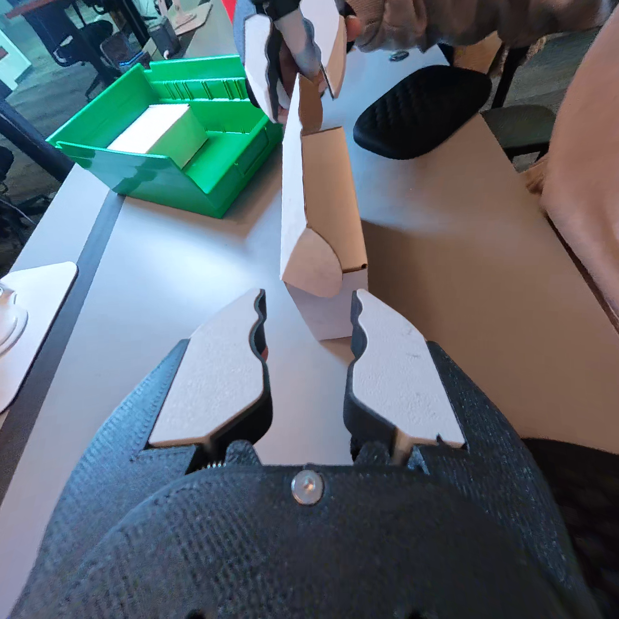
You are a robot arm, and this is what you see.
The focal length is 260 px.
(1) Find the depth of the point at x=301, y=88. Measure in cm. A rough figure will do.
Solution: 19
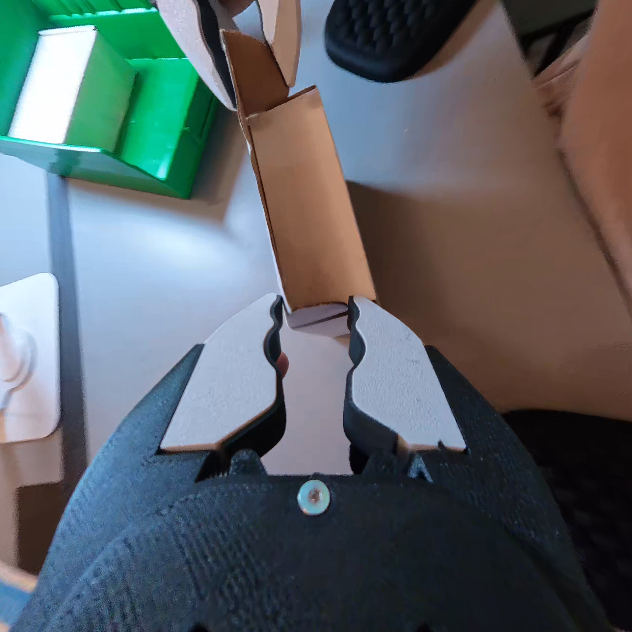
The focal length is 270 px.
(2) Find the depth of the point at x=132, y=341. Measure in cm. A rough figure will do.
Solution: 33
